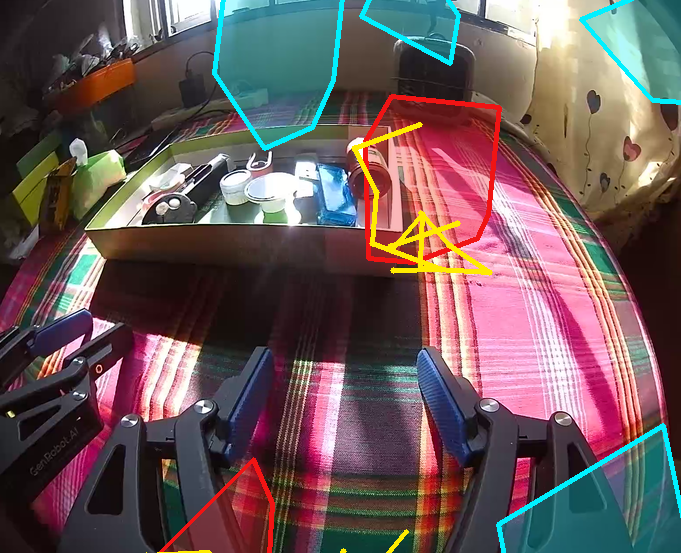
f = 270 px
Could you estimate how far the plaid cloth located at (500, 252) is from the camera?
16.5cm.
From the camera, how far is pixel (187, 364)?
12.0cm.
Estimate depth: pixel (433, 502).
7.8cm.
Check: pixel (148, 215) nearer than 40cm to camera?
Yes.
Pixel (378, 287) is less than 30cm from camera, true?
Yes.
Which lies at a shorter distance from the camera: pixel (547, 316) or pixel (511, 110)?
Pixel (547, 316).
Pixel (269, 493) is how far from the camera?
8.3cm.
